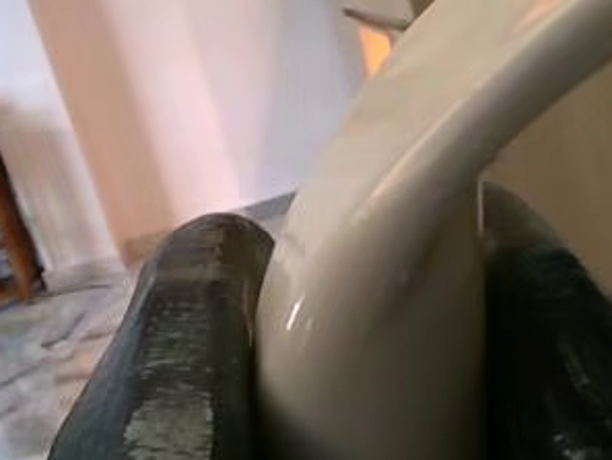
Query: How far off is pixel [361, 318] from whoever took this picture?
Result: Roughly 2.5 inches from the viewpoint.
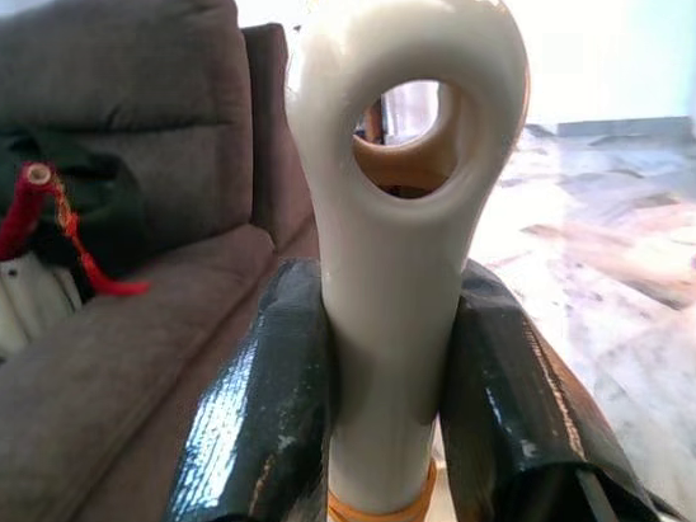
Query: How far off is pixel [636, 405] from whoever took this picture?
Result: Roughly 42.9 inches from the viewpoint.
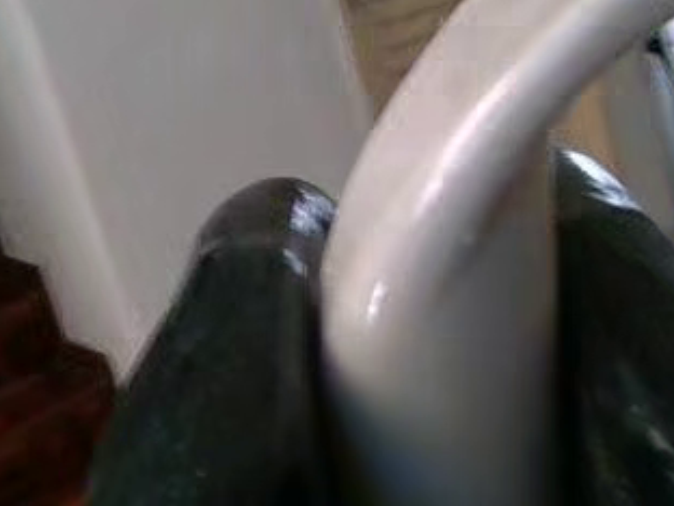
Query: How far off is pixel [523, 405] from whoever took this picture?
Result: Roughly 2.6 inches from the viewpoint.
